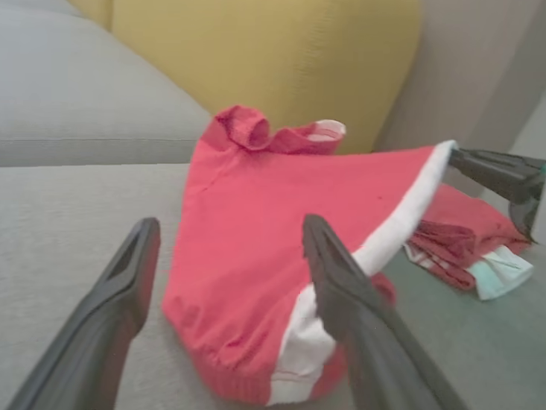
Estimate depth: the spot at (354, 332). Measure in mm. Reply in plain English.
Relative to the camera, the spot at (354, 332) sits at a depth of 76 millimeters.
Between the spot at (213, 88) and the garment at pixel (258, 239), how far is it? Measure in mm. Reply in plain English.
The straight-line distance between the garment at pixel (258, 239) and the spot at (213, 88) is 628 millimeters.
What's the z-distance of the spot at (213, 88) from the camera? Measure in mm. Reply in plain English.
The distance from the camera to the spot at (213, 88) comes out to 802 millimeters.
